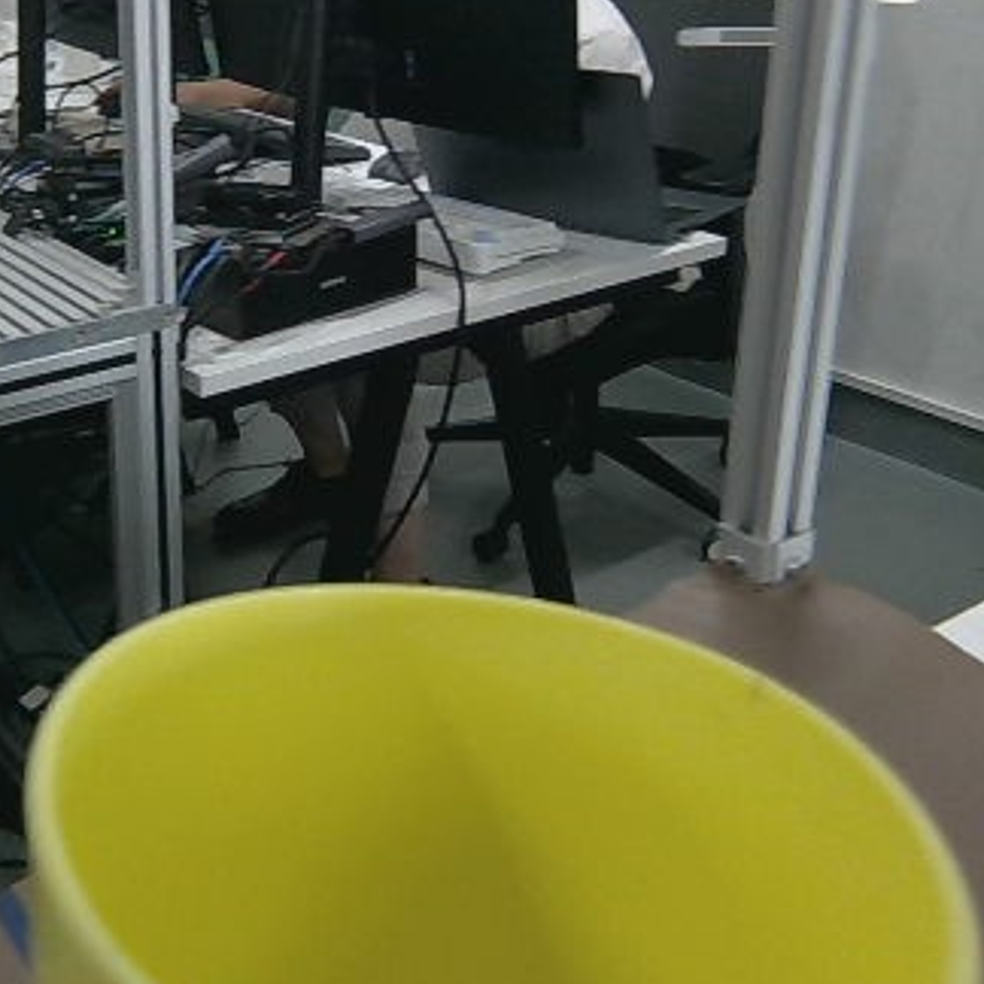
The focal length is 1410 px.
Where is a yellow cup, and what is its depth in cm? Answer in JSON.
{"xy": [317, 794], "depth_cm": 15.1}
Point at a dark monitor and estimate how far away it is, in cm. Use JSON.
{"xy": [451, 16], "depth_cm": 153.5}
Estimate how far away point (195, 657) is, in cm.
14.2
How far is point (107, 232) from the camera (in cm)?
141.8
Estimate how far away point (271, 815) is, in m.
0.148
